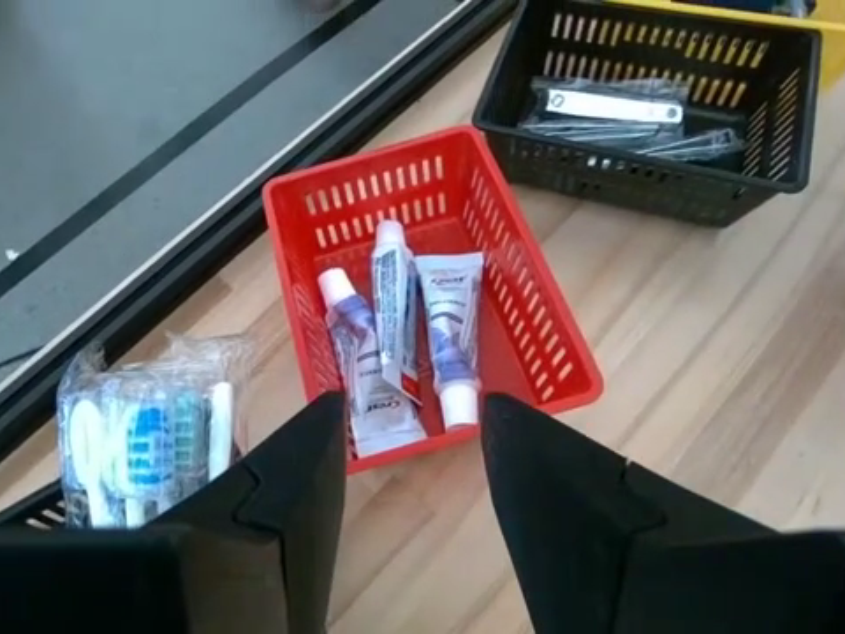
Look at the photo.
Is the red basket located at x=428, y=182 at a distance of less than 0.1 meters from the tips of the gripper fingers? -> no
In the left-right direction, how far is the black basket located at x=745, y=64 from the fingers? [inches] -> right 7.8 inches
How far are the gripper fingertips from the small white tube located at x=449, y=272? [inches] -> 7.6 inches
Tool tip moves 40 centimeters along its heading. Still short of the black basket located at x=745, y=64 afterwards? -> no
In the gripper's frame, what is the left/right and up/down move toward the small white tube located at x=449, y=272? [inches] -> right 1.3 inches and down 0.8 inches
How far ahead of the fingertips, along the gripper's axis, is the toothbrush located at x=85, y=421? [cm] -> 8.3 centimeters
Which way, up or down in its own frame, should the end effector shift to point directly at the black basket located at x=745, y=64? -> up
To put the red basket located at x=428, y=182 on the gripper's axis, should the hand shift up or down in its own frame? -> up
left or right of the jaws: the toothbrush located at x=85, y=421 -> left
